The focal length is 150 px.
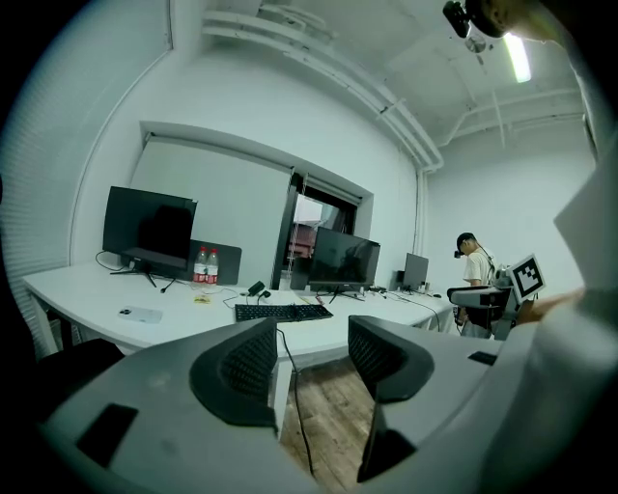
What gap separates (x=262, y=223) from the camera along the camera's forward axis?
1.06 m

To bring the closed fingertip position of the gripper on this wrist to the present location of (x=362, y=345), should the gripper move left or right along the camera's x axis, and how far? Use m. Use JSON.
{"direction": "right", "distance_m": 0.023}

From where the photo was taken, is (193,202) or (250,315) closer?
(250,315)

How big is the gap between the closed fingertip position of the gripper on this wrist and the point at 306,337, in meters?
0.44

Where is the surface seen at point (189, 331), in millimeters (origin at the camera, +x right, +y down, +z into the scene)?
(-365, 257, 327)

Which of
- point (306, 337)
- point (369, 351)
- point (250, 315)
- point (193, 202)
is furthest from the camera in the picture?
point (193, 202)

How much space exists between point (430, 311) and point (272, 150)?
1.71m

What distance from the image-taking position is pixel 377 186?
142.8 cm

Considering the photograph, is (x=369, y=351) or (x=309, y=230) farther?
(x=309, y=230)

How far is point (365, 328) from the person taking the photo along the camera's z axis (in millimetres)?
76

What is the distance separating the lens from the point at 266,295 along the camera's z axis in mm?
693

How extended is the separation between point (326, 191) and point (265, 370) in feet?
4.76

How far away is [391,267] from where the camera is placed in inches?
62.27

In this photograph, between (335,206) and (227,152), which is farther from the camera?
(335,206)

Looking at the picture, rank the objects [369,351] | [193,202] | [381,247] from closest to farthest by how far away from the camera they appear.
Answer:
[369,351] < [193,202] < [381,247]

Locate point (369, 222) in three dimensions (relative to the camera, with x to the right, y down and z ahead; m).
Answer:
(0.592, -0.245, 1.409)

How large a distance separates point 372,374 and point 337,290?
103.0cm

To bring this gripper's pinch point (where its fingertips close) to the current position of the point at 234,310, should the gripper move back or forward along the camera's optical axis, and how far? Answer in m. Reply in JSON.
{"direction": "forward", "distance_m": 0.435}

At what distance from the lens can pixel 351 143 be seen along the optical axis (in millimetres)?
1253

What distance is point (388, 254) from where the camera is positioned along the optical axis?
153.9cm

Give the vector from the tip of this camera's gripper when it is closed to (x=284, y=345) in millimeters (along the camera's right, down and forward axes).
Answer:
(-89, 251, 281)

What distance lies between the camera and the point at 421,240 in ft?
6.05

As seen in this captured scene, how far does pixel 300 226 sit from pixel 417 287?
5.274 feet

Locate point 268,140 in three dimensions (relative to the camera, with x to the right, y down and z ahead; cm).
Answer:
(-30.5, -77.4, 90.2)

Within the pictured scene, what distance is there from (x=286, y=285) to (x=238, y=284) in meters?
0.43

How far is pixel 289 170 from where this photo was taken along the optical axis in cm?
113.6

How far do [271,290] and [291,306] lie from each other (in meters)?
0.30
